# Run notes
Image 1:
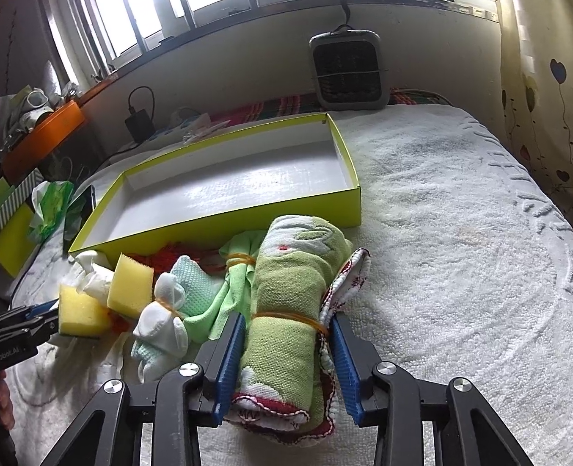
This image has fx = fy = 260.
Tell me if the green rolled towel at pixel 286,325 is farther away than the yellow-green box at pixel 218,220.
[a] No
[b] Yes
a
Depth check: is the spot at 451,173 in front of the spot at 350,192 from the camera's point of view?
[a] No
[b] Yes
a
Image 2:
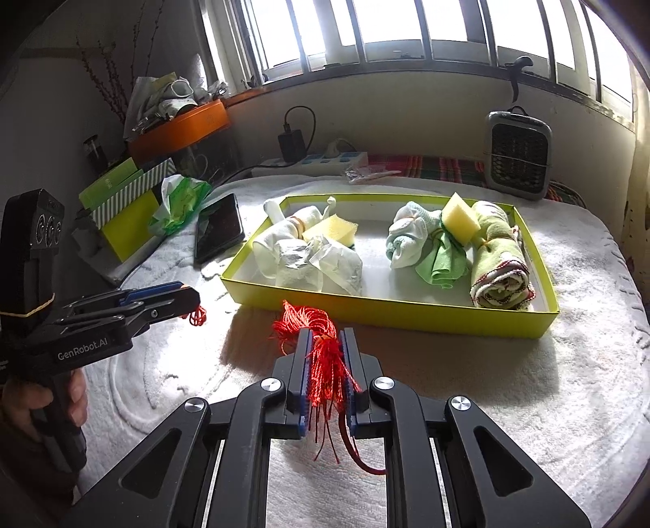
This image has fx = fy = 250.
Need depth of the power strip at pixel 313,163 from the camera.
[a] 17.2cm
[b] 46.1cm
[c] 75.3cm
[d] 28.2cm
b
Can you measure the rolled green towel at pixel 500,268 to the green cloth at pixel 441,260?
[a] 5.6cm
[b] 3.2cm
a
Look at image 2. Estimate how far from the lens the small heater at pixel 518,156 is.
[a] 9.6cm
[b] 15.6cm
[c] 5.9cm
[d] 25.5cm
d
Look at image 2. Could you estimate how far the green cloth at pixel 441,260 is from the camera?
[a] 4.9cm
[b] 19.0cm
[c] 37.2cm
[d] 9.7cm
b
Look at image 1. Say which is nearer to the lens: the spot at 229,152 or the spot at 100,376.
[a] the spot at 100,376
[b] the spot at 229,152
a
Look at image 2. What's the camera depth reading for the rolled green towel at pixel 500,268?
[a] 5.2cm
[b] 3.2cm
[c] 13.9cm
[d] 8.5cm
c
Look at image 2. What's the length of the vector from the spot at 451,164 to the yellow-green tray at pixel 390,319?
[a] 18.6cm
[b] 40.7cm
b
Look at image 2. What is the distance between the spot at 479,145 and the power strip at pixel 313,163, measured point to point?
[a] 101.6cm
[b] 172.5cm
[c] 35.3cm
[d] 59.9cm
c
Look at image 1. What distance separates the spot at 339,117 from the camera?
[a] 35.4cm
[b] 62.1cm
a
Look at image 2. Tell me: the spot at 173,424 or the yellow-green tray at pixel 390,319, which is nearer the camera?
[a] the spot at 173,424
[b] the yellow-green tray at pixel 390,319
a
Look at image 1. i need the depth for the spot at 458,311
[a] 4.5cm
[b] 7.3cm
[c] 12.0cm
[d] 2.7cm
c
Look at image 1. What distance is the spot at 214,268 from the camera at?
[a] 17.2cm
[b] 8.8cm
a
